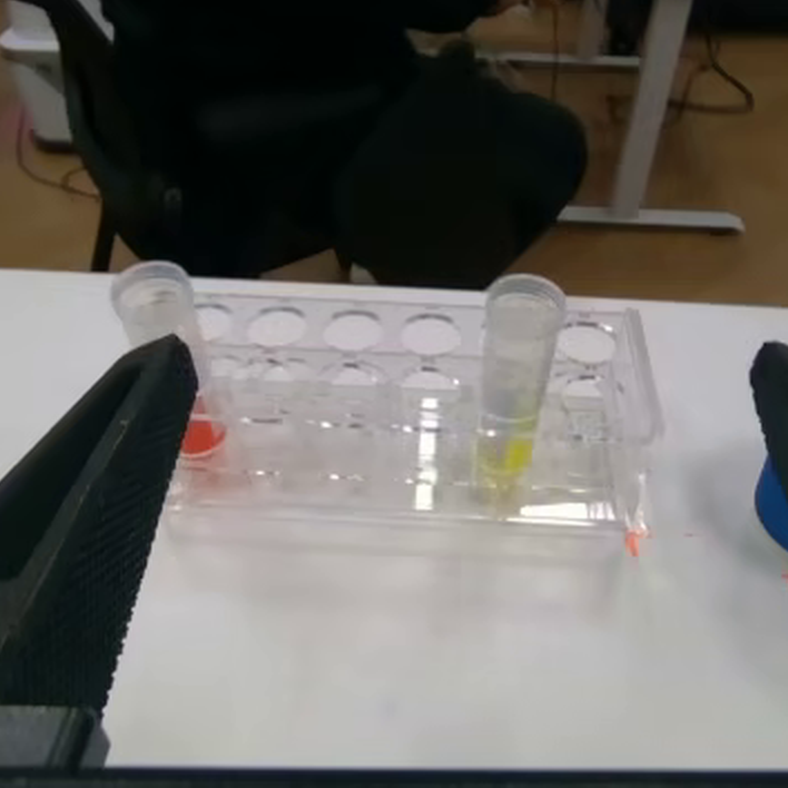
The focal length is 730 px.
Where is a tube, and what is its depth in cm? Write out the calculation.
Location: (517, 399)
Edge pixels: (482, 392), (544, 397)
Span in the image = sqrt((544 - 482)^2 + (397 - 392)^2) = 62 px
Real span: about 2.6 cm
Distance = focal length * real span / span in the image = 730 * 2.6 / 62 = 30.6 cm
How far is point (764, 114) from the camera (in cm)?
217.7
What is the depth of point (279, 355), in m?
0.339
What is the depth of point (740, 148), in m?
2.041
